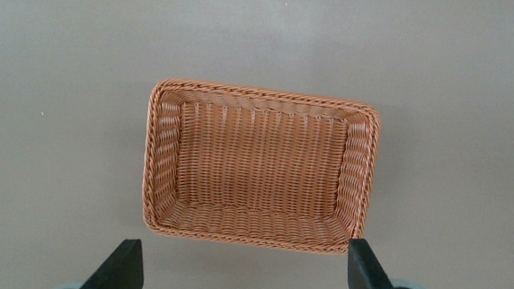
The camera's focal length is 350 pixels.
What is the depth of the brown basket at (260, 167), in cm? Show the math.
True span ≈ 34.3 cm
Edges: (146, 153), (371, 180)
Span in pixels = √((371 − 146)² + (180 − 153)²) = 227 px
Depth = focal length × true span ÷ span in pixels = 350 × 34.3 ÷ 227 = 52.9 cm
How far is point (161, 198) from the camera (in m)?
0.558
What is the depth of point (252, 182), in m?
0.589
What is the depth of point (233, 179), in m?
0.588
